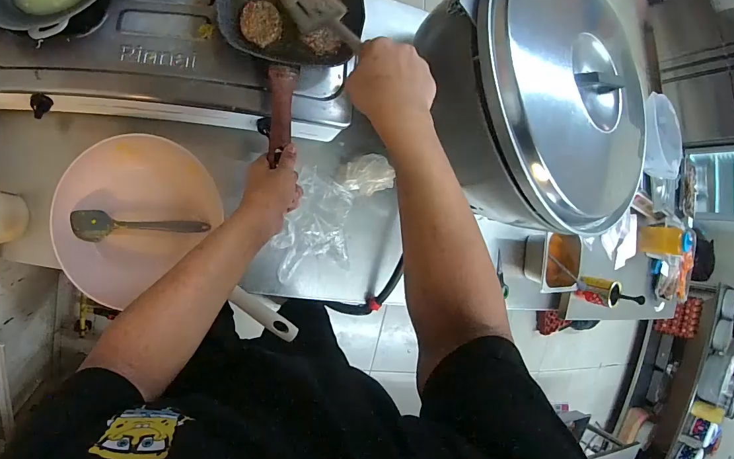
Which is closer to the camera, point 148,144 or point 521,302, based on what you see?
point 148,144

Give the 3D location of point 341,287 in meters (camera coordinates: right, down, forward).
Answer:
(-0.051, 0.116, 0.824)

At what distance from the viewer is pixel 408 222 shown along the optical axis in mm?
424

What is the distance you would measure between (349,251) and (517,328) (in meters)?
1.52

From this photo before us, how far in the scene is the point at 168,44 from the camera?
1.869 ft

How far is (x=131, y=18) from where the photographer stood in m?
0.54

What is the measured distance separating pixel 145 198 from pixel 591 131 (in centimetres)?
76.7

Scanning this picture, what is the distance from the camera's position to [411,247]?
428mm

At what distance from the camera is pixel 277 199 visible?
523 millimetres

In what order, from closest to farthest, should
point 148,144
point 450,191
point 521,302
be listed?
1. point 450,191
2. point 148,144
3. point 521,302

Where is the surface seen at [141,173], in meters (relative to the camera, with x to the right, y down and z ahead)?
(-0.402, -0.103, 0.650)

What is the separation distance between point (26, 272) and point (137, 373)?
2.681ft

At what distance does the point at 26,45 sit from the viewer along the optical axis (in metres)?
0.46

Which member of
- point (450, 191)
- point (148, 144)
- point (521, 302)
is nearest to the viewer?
point (450, 191)

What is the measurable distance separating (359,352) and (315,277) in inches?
39.01

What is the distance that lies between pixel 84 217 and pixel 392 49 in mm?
589

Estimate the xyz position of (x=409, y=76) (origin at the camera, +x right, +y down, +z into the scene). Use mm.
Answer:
(51, -159, 411)

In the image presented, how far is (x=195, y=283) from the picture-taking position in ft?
1.41

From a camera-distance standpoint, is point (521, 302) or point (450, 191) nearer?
point (450, 191)

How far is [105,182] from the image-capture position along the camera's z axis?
62.0 cm

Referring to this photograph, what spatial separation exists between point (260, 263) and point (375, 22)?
0.62 meters

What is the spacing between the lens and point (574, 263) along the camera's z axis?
1.05m
